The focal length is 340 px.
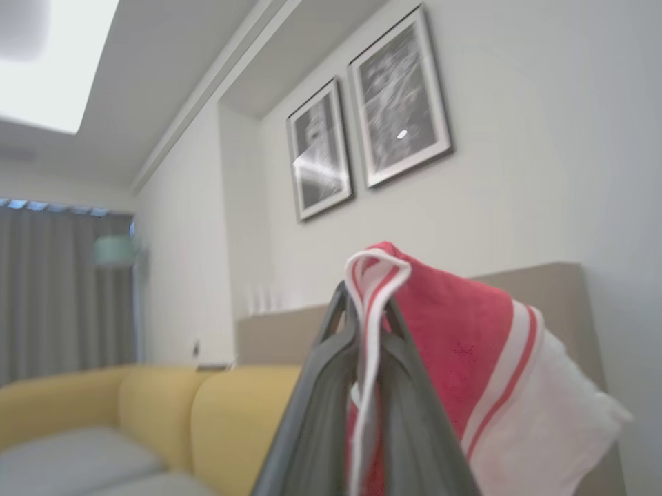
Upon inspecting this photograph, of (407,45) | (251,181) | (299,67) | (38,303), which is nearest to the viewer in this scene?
(407,45)

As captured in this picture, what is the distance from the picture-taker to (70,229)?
121.42 inches

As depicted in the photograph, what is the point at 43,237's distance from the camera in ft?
9.635

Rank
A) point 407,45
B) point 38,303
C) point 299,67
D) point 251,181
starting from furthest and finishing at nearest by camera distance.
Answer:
1. point 38,303
2. point 251,181
3. point 299,67
4. point 407,45

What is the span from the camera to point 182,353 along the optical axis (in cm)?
226.4

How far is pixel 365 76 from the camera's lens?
1506 millimetres

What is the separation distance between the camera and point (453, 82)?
3.880 ft

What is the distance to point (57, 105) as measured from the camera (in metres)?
2.416

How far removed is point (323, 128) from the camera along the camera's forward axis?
5.615 ft

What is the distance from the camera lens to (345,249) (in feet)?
5.003

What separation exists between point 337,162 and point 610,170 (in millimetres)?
1077

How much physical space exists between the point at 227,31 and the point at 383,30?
2.850 feet

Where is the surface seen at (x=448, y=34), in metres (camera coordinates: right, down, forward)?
(0.429, -0.781, 1.209)

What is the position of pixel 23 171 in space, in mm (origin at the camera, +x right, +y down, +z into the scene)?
(-2501, -621, 2882)

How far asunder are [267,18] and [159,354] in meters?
2.341

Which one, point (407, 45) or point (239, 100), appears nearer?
point (407, 45)

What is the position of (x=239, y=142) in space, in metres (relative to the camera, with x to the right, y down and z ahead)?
(-0.541, -0.629, 2.091)

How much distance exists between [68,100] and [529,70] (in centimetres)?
271.5

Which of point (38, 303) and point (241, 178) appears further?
point (38, 303)

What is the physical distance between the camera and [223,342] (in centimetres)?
181.8

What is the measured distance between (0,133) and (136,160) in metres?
0.839

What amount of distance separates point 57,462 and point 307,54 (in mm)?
2204

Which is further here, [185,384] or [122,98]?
[122,98]
